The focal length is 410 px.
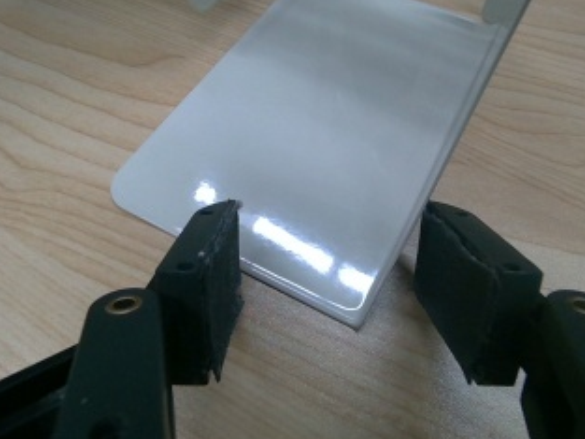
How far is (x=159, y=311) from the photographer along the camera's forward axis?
0.206 ft

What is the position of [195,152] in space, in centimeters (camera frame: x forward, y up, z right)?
(13.1, 2.2, -3.1)

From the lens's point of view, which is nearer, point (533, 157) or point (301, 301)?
point (301, 301)

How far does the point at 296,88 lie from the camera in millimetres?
144

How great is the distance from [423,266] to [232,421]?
56 mm

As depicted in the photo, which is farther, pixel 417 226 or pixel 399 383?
pixel 417 226

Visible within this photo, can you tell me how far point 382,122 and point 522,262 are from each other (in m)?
0.080

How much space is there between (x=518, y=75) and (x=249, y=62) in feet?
0.326

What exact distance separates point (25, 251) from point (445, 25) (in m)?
0.167

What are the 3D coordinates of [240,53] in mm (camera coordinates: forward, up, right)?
(154, 63, -20)

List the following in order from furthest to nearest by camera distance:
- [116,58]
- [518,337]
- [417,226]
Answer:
[116,58]
[417,226]
[518,337]

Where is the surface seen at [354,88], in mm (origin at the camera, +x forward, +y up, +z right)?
(143, 46, 22)

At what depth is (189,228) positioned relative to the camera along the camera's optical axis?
0.269ft

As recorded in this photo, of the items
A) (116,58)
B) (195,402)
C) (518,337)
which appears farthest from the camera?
(116,58)

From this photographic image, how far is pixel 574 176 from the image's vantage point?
12.5 cm

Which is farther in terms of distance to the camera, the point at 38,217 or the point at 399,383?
the point at 38,217

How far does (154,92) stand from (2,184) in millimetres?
57

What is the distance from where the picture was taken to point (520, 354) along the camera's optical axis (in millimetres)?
68

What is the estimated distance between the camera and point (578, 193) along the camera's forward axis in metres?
0.122

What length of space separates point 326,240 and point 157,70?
93 millimetres

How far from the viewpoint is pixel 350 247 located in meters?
0.113

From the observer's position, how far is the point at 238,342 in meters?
0.101

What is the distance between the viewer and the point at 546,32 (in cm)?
16.0
